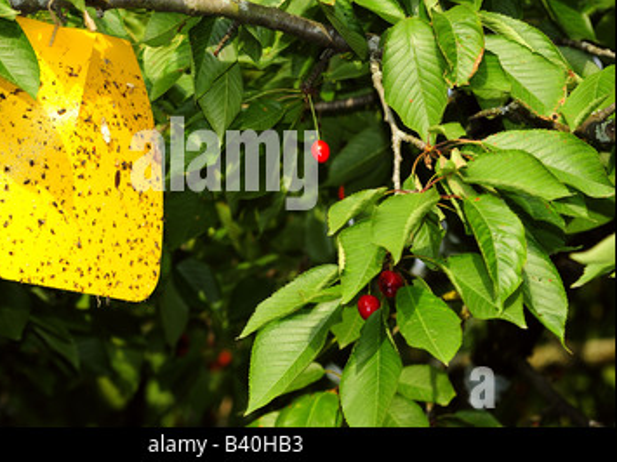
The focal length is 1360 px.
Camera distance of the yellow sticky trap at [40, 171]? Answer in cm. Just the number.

102.1

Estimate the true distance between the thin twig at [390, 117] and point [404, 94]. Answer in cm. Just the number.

6.8

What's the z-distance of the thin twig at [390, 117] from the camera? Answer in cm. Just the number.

120.0

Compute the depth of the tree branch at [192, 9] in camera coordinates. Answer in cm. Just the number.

116.7

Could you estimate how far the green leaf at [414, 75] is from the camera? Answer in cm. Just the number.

113.0

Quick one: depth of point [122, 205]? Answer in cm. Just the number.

105.7

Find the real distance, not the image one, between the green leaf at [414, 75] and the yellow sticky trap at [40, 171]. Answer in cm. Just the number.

32.5

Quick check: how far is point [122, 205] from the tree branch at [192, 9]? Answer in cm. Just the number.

20.6

